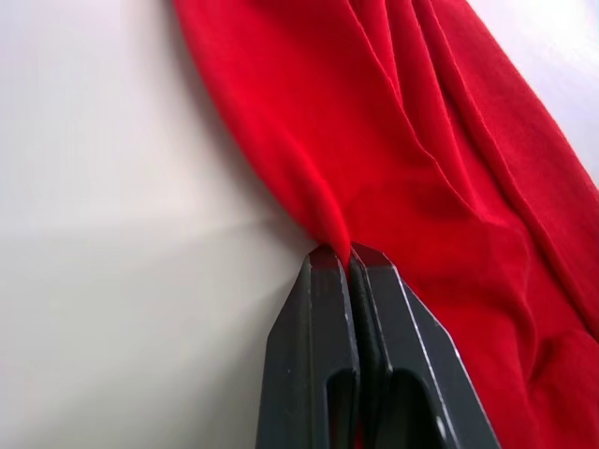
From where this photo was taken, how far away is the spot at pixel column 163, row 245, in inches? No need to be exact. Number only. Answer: 3
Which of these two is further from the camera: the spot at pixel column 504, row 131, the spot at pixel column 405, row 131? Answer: spot at pixel column 504, row 131
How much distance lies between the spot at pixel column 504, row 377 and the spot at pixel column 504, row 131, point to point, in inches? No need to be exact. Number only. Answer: 4
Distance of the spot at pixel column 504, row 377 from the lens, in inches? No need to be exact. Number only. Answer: 4
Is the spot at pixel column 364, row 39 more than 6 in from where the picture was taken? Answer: No.
